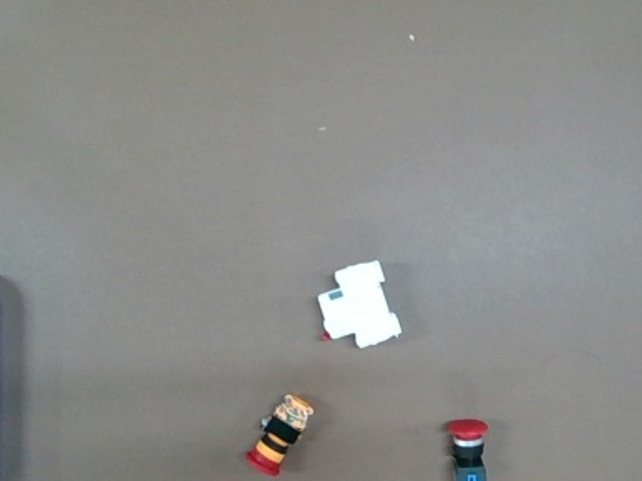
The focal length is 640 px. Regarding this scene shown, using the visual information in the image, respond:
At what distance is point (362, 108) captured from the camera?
658mm

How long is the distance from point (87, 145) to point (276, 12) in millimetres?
233

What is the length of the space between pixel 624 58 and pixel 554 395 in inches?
13.56

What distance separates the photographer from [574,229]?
2.046 ft

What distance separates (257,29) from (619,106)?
37.0cm

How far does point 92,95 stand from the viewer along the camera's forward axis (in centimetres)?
69.2

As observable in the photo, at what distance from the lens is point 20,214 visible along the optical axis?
0.692 m

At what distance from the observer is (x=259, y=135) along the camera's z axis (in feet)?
2.193

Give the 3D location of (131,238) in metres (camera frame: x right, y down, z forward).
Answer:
(-0.190, -0.001, 0.677)

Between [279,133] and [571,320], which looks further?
[279,133]

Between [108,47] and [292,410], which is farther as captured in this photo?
[108,47]

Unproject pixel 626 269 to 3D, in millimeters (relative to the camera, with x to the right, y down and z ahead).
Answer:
(306, 28, 614)

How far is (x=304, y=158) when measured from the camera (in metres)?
0.661

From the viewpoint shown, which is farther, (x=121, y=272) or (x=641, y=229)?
(x=121, y=272)

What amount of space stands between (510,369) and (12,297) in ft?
1.681

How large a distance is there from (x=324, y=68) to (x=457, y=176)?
17.1cm

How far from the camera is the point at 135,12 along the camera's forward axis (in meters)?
0.692

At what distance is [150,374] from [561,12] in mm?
551

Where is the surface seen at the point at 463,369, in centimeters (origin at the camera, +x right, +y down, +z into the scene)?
(14.4, 12.9, 62.8)

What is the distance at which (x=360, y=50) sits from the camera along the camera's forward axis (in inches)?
26.06

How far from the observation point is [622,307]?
24.10 inches
